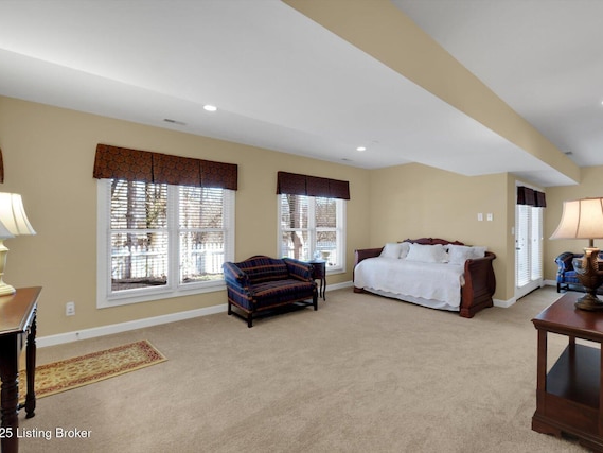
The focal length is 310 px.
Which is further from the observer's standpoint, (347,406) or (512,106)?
(512,106)

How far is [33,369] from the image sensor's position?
2.19 m

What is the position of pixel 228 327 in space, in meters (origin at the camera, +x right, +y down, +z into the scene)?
(-0.89, 1.24, 3.87)

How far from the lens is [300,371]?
2713 mm

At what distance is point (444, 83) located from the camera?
7.10 feet

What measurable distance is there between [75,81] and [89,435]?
271cm

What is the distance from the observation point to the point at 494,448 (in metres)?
1.75

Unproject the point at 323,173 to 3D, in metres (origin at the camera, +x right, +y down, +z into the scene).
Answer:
(0.43, -1.00, 5.84)

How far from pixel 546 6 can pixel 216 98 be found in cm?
212

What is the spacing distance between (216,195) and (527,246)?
222 inches

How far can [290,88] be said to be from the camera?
2082 millimetres

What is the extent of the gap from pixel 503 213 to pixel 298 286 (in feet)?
11.3

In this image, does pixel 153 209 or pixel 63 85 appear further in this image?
pixel 153 209

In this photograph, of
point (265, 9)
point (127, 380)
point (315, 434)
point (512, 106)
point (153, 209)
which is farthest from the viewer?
point (153, 209)

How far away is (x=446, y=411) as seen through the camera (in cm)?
211

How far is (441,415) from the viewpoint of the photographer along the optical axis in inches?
81.3

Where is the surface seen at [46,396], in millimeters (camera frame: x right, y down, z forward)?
(-1886, 1255, 2381)

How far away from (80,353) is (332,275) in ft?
13.3

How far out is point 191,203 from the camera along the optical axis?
4.34 metres

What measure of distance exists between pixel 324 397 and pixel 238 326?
6.10ft

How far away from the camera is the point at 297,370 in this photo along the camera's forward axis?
2732mm

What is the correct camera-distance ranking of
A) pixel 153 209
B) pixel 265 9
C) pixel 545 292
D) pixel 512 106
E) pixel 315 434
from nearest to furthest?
pixel 265 9
pixel 315 434
pixel 512 106
pixel 153 209
pixel 545 292
